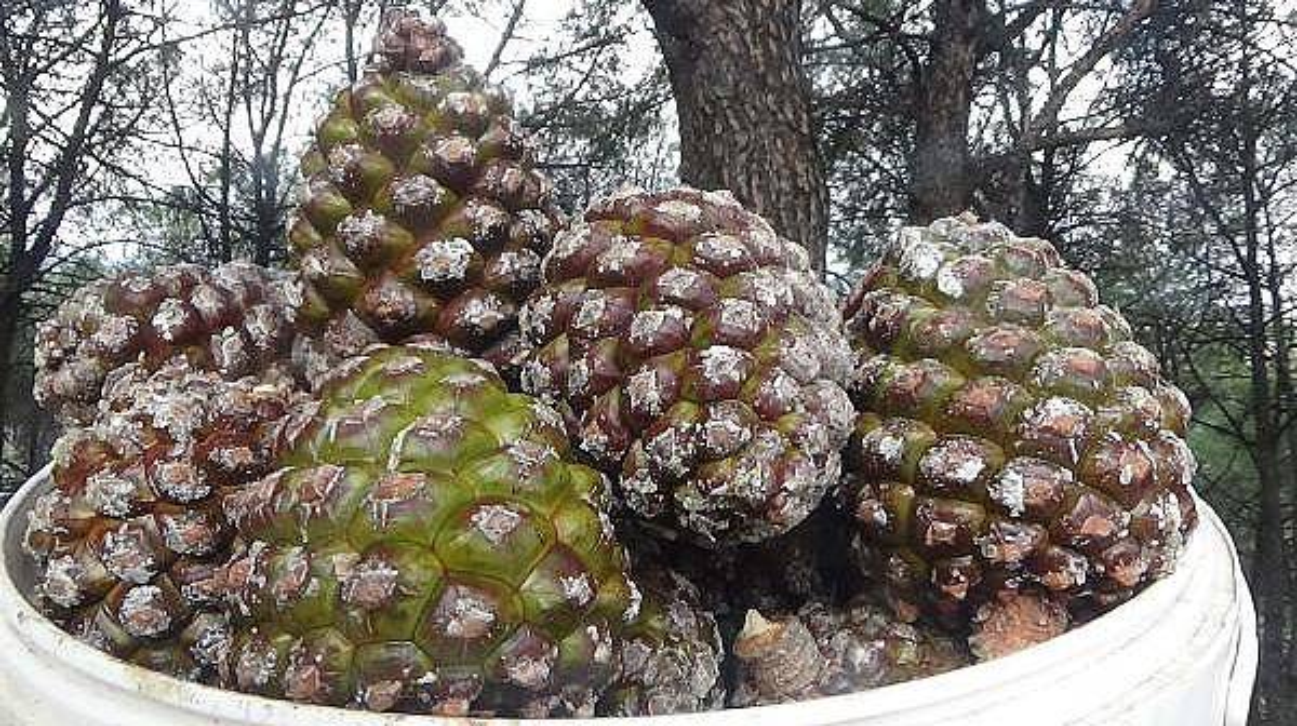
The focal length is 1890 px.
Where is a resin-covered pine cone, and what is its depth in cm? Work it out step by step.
Pixel: (1008, 437)
Opposite edges: (930, 230), (1077, 614)
Apparent size = sqrt((1077 - 930)^2 + (614 - 230)^2) = 411 px
Physical size: about 11.0 cm
Depth = focal length * physical size / apparent size = 1890 * 11.0 / 411 = 50.6 cm
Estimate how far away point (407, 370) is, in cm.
46.7
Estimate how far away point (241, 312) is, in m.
0.571
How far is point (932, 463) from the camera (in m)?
0.499
